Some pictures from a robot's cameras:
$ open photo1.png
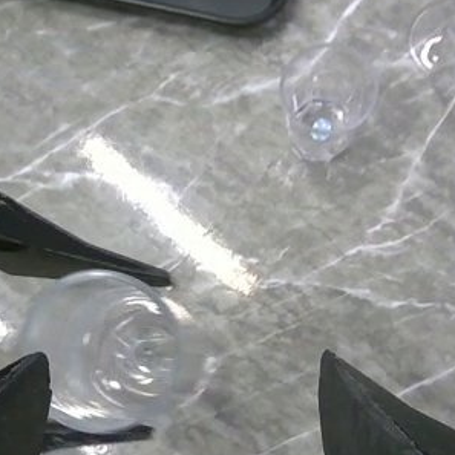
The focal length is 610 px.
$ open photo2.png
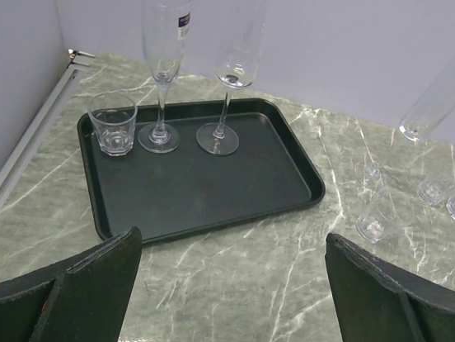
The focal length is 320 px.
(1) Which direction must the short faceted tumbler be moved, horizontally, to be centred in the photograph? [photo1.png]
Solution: left
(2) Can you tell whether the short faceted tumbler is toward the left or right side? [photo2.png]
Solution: left
